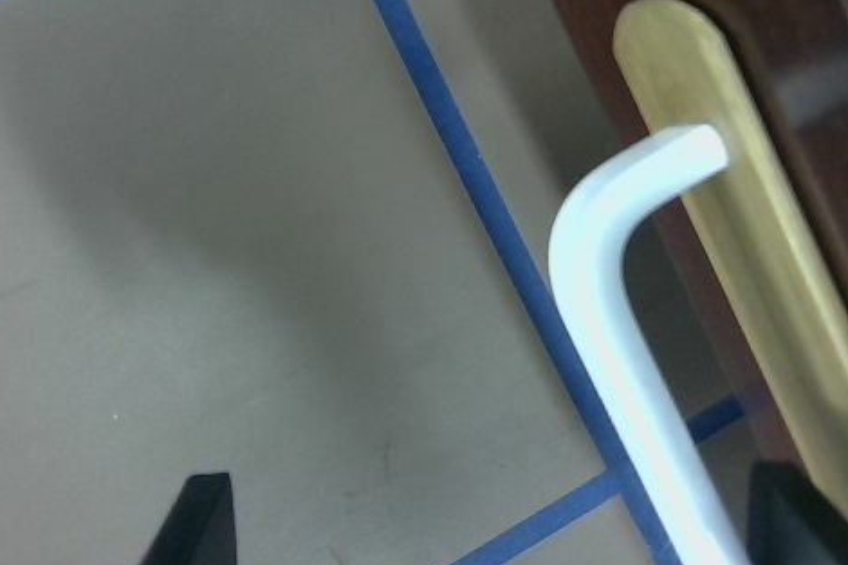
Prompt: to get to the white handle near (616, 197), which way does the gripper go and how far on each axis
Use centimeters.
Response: Right by 2 cm; up by 6 cm; back by 1 cm

